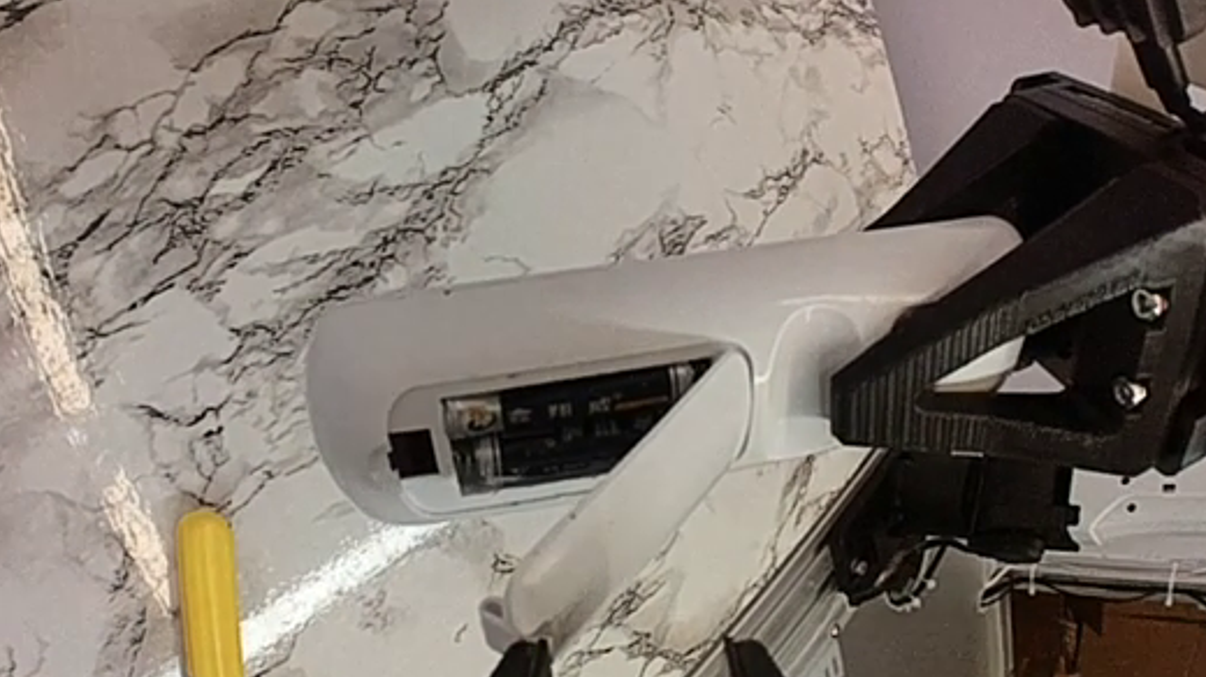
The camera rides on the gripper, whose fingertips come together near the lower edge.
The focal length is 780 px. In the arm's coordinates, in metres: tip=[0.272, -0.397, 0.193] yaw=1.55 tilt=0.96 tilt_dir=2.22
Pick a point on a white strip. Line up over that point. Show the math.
White strip: at (620, 527)
Going straight down, the gripper lands at: (207, 491)
Offset right in the picture ≈ 0.004 m
Offset up in the picture ≈ 0.019 m, ignoring height (the point only appears below the landing spot because of the viewpoint)
Picture right, in the arm's axes = (cos(yaw), sin(yaw)) = (cos(1.55), sin(1.55)) = (0.021, 1.000)
Picture up, in the arm's axes = (-sin(yaw), cos(yaw)) = (-1.000, 0.021)
Move = offset right × picture right + offset up × picture up = 0.004 × (0.021, 1.000) + 0.019 × (-1.000, 0.021) = (-0.019, 0.004) m
Target = tip + move = (0.272, -0.397) + (-0.019, 0.004) = (0.253, -0.393) m
Distance to move = √((-0.019)² + 0.004²) = 0.019 m
Already lined up (within 0.02 m)? 0.019 < 0.02, so yes
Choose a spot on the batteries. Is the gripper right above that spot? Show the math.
Batteries: at (569, 423)
Going straight down, the gripper lands at: (207, 491)
Offset right in the picture ≈ 0.015 m
Offset up in the picture ≈ 0.031 m
Picture right, in the arm's axes = (cos(yaw), sin(yaw)) = (cos(1.55), sin(1.55)) = (0.021, 1.000)
Picture up, in the arm's axes = (-sin(yaw), cos(yaw)) = (-1.000, 0.021)
Move = offset right × picture right + offset up × picture up = 0.015 × (0.021, 1.000) + 0.031 × (-1.000, 0.021) = (-0.031, 0.016) m
Target = tip + move = (0.272, -0.397) + (-0.031, 0.016) = (0.241, -0.381) m
Distance to move = √((-0.031)² + 0.016²) = 0.035 m
Lined up (within 0.02 m)? 0.035 ≥ 0.02, so no
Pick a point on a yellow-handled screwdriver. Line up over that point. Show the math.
Yellow-handled screwdriver: at (212, 624)
Going straight down, the gripper lands at: (207, 491)
Offset right in the picture ≈ -0.006 m
Offset up in the picture ≈ -0.040 m
Picture right, in the arm's axes = (cos(yaw), sin(yaw)) = (cos(1.55), sin(1.55)) = (0.021, 1.000)
Picture up, in the arm's axes = (-sin(yaw), cos(yaw)) = (-1.000, 0.021)
Move = offset right × picture right + offset up × picture up = -0.006 × (0.021, 1.000) + (-0.040) × (-1.000, 0.021) = (0.040, -0.007) m
Target = tip + move = (0.272, -0.397) + (0.040, -0.007) = (0.312, -0.404) m
Distance to move = √(0.040² + (-0.007)²) = 0.041 m
Already lined up (within 0.02 m)? 0.041 ≥ 0.02, so no
